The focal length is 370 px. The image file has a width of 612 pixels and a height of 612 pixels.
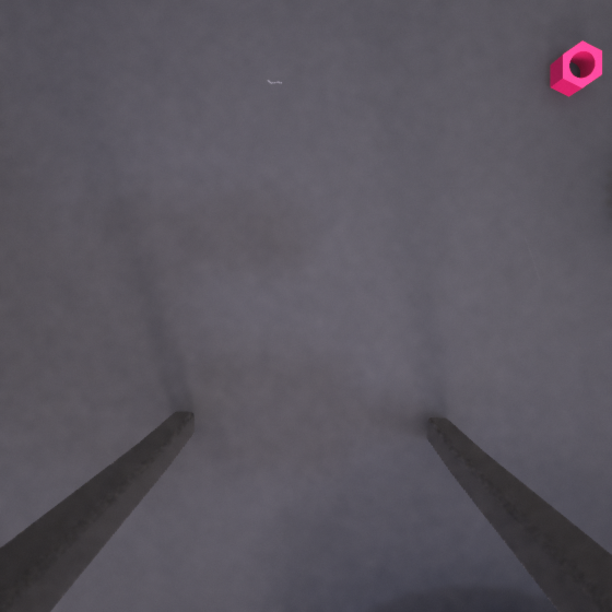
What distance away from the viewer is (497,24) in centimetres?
12.8

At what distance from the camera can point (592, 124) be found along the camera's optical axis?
0.430ft

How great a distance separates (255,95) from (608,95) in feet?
0.410

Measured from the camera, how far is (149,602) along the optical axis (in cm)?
15.8

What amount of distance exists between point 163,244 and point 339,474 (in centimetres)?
11.5

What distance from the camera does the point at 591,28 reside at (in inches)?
5.01

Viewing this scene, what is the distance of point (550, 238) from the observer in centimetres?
13.6

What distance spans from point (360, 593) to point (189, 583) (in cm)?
7.3

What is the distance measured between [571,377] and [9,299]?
0.221 metres

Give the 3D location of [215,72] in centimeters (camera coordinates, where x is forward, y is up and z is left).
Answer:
(13.2, 8.4, 3.2)

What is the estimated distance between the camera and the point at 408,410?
145 millimetres

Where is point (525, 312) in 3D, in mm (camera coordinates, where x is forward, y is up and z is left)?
(140, -2, -83)

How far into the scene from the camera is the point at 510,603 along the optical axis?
154 mm

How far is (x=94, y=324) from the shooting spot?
144mm
